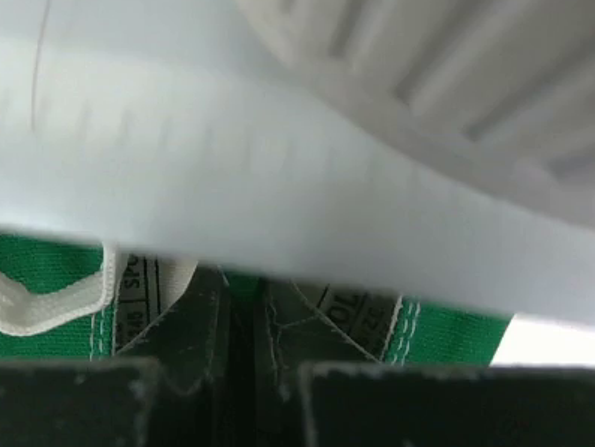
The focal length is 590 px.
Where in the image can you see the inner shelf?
(149, 152)

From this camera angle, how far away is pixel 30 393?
33mm

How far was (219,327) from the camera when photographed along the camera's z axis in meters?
0.092

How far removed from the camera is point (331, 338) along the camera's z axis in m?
0.088

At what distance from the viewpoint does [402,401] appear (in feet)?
0.112

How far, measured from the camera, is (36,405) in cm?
3.3

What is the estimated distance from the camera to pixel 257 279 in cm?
11.4

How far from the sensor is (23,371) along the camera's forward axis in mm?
34

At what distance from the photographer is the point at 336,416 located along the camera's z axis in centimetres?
3.4

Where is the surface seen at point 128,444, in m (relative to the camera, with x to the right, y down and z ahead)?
(-0.009, 0.012, 0.032)

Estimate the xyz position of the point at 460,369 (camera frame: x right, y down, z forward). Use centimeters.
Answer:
(1.0, 0.9, 3.6)
